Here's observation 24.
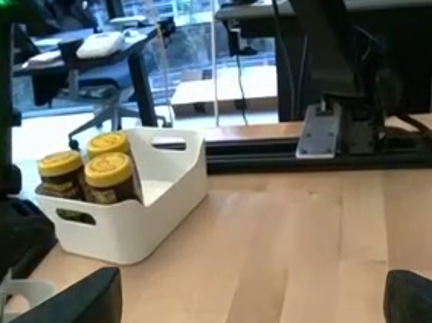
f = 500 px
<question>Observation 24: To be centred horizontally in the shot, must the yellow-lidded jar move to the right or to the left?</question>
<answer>right</answer>
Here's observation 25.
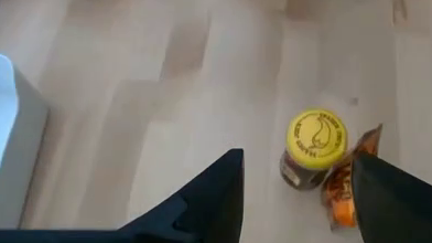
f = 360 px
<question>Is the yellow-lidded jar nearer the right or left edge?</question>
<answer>right</answer>
